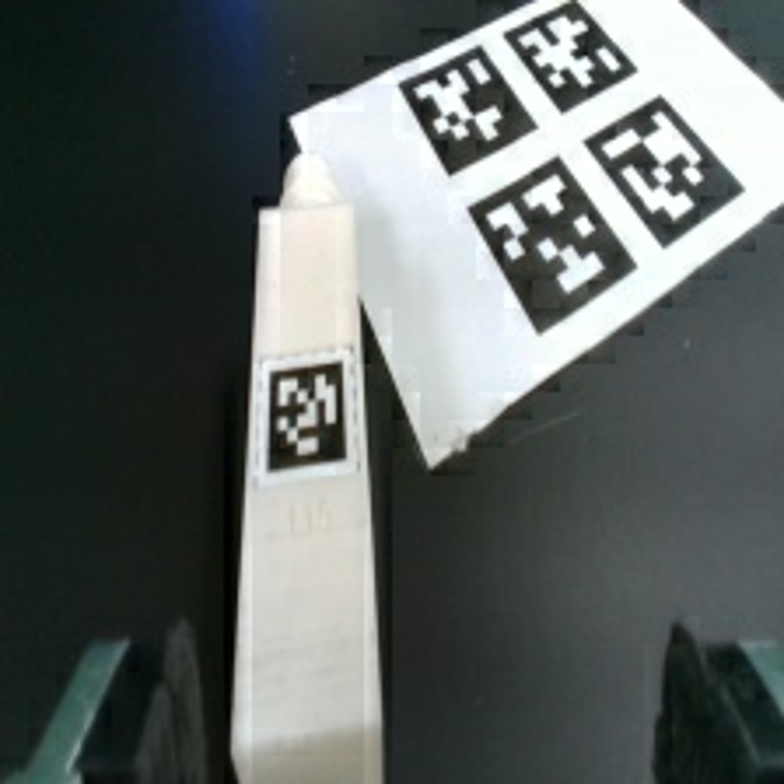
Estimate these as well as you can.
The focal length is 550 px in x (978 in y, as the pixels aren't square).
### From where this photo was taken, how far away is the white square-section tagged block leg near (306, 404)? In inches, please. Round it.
6

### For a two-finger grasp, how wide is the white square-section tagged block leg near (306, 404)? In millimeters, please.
25

